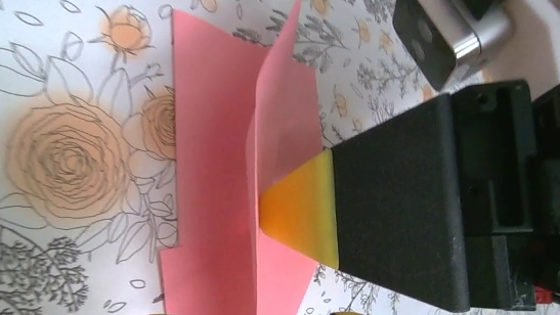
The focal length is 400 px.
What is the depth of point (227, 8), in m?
0.188
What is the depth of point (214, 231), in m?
0.162
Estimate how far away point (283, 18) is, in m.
0.214
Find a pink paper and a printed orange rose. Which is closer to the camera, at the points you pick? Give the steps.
Pink paper: pixel (248, 127), depth ≈ 18.4 cm
Printed orange rose: pixel (69, 150), depth ≈ 12.9 cm
Depths: 12.9 < 18.4
Answer: printed orange rose
